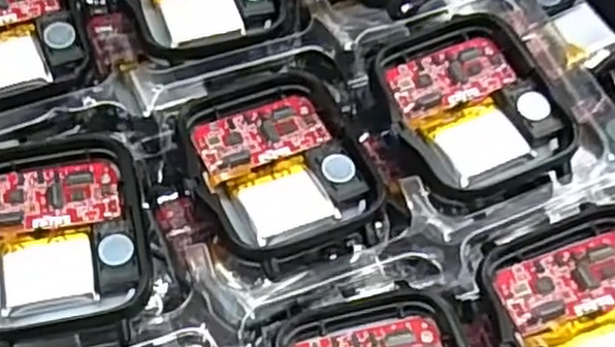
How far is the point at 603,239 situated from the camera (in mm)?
163

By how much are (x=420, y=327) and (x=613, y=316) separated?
38 millimetres

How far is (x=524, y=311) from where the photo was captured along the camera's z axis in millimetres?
155

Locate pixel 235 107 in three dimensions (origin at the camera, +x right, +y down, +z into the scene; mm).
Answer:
(-17, -15, 174)

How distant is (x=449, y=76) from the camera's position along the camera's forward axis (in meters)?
0.18

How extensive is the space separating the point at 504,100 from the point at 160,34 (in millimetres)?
82

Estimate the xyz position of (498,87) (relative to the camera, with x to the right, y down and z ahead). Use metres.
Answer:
(0.044, -0.019, 0.185)

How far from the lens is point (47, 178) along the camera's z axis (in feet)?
0.50

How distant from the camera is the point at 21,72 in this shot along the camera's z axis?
170 millimetres

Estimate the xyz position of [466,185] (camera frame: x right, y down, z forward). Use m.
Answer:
(0.035, 0.003, 0.173)

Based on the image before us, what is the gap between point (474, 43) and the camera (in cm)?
19.0

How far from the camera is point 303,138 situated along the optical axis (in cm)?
17.2

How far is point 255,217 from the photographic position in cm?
16.0

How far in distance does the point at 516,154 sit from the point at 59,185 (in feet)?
0.34

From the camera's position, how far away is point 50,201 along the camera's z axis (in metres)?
0.15
